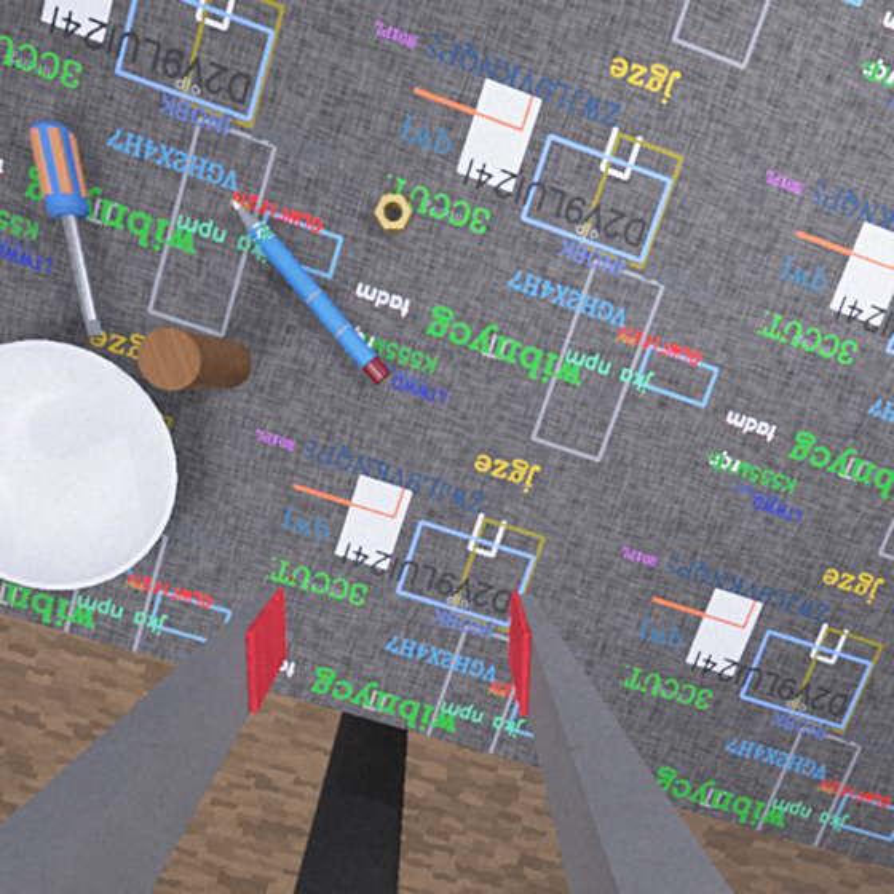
Starting from the current fingertip position, how should the arm move in the gripper frame to reach the screwdriver? (Unit: centimetres) No need to be exact.
left by 21 cm, up by 15 cm, forward by 21 cm
Which way should I jog the tool to line it up with the bowl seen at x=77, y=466, left or right?
left
How big is the sideways gap from the hand to the cylinder, and which way? (Unit: centimetres) No need to be exact.
left by 12 cm
